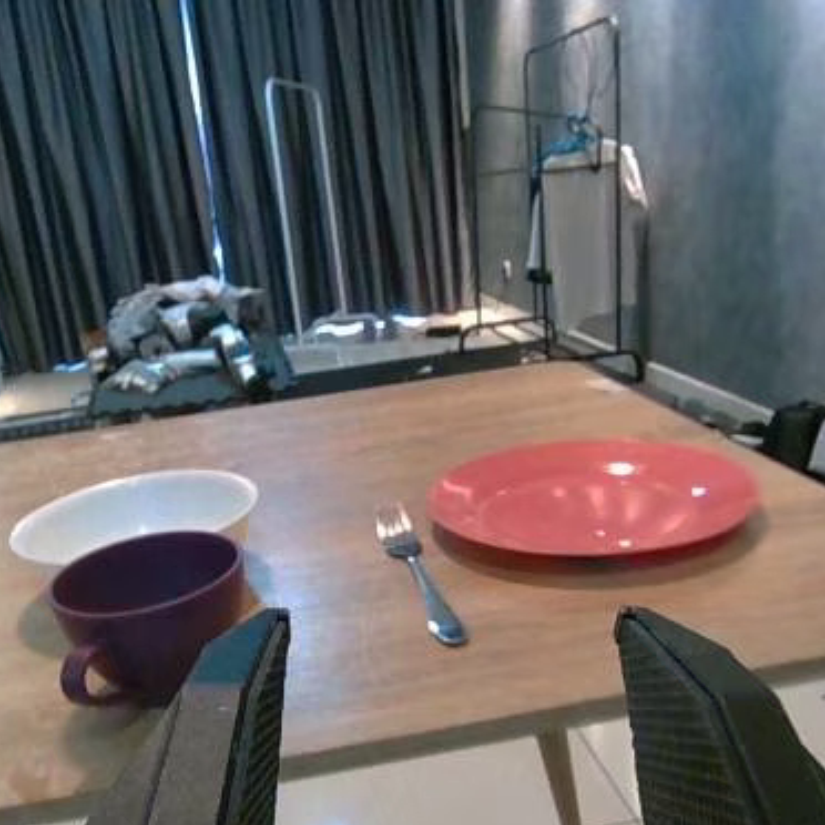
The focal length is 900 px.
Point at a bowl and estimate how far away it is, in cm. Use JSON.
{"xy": [169, 500], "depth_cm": 65.9}
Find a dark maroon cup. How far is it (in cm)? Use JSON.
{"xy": [165, 619], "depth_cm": 40.7}
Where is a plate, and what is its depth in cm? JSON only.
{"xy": [568, 497], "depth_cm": 63.0}
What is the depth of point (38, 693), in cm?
48.7
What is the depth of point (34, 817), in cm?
41.1
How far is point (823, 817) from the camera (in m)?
0.072
